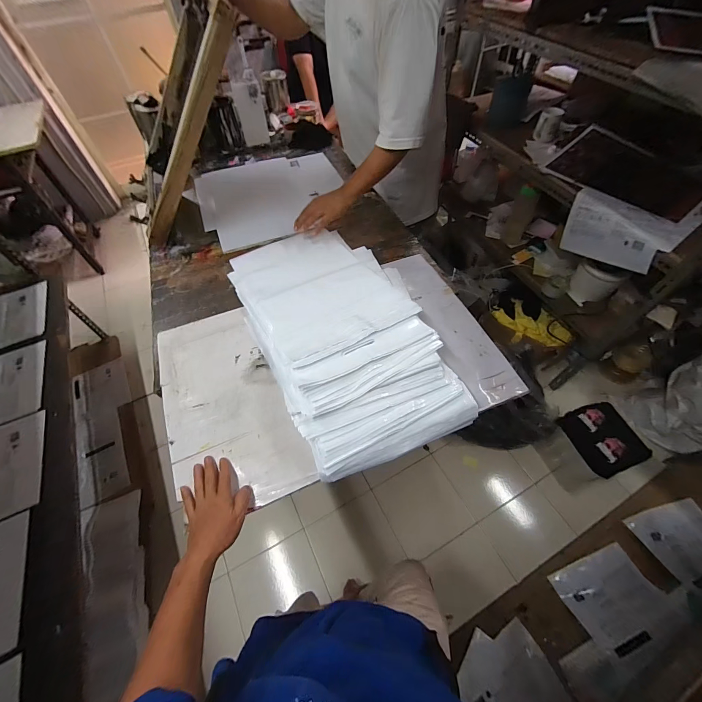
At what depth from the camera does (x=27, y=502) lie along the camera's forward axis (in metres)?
0.888

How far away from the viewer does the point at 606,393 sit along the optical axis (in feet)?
5.058

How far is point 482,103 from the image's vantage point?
1.534 meters

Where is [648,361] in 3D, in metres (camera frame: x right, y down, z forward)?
(1.342, 0.048, 1.414)

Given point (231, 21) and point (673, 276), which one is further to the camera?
point (673, 276)

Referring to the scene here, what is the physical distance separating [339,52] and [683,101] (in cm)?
89.8

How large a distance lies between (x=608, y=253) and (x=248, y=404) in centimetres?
127.0

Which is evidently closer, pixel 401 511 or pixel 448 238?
pixel 401 511

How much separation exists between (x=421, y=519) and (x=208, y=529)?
1021 mm

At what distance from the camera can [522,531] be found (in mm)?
1235

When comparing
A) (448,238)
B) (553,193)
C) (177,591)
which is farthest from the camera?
(448,238)

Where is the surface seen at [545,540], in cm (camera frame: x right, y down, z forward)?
(75.2, 73.3, 121.2)

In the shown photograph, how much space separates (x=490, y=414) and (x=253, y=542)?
1102 millimetres

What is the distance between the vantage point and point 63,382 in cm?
107.9

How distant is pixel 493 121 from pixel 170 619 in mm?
1907

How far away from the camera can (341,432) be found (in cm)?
56.3

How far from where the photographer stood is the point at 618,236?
1.030 metres

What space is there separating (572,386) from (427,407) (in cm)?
134.6

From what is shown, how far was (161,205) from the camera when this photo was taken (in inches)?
32.75

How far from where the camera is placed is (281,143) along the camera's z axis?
130.4 centimetres

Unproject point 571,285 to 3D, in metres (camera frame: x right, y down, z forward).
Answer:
(0.936, -0.277, 1.335)

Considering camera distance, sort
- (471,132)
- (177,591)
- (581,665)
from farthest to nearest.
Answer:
(471,132) → (581,665) → (177,591)

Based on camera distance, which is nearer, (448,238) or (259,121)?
(259,121)
